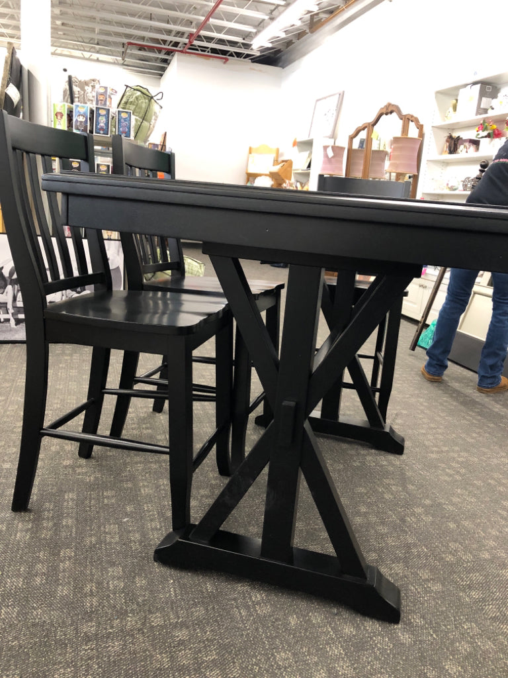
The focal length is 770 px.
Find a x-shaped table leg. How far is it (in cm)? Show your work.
Pixel: (293, 453)
Edge pixels: (288, 586), (299, 265)
Size in the image = sqrt((299 - 288)**2 + (586 - 265)**2) = 321 px
Actual size ~ 83.6 cm
Depth = focal length * actual size / size in the image = 770 * 83.6 / 321 = 200.5 cm
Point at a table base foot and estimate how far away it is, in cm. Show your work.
Pixel: (284, 573)
Edge pixels: (162, 541), (399, 600)
Size in the image = sqrt((399 - 162)**2 + (600 - 541)**2) = 244 px
Actual size ~ 65.2 cm
Depth = focal length * actual size / size in the image = 770 * 65.2 / 244 = 205.8 cm
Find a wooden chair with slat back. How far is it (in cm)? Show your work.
Pixel: (176, 281)
Edge pixels: (117, 135), (242, 457)
Size in the image = sqrt((242 - 117)**2 + (457 - 135)**2) = 345 px
Actual size ~ 116.4 cm
Depth = focal length * actual size / size in the image = 770 * 116.4 / 345 = 259.8 cm
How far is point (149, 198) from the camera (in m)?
1.865
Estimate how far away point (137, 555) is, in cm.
212.4
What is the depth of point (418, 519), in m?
2.334
